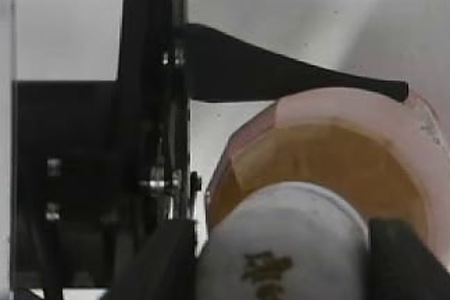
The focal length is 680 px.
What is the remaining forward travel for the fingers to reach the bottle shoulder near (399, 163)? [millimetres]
I'd say 31 millimetres.
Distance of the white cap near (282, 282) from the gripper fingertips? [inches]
Approximately 0.6 inches.
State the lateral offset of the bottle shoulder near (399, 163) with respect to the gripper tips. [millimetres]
That's 25 millimetres to the right.
